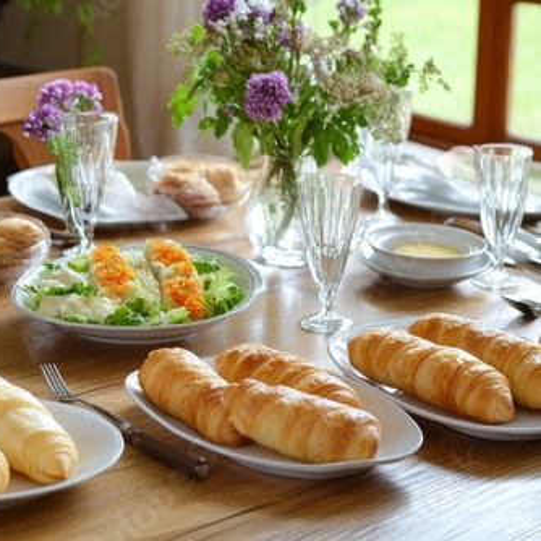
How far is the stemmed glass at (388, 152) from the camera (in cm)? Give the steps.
Edges: (400, 88), (382, 225)
Real size ≈ 17.3 cm
Size in pixels = √((400 - 382)² + (225 - 88)²) = 138 px
Focal length ≈ 1720 px
Depth = focal length × real size / size in pixels = 1720 × 17.3 / 138 = 215.6 cm
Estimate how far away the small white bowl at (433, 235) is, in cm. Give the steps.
Edges: (364, 241), (485, 241)
Real size ≈ 14.2 cm
Size in pixels = 485 - 364 = 121 px
Depth = focal length × real size / size in pixels = 1720 × 14.2 / 121 = 201.9 cm
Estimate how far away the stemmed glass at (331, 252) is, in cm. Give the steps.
Edges: (329, 171), (329, 333)
Real size ≈ 16.5 cm
Size in pixels = 333 - 171 = 162 px
Depth = focal length × real size / size in pixels = 1720 × 16.5 / 162 = 175.2 cm
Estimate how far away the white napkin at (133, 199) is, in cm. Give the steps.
Edges: (108, 174), (186, 219)
Real size ≈ 11.3 cm
Size in pixels = √((186 - 108)² + (219 - 174)²) = 90 px
Depth = focal length × real size / size in pixels = 1720 × 11.3 / 90 = 216.0 cm
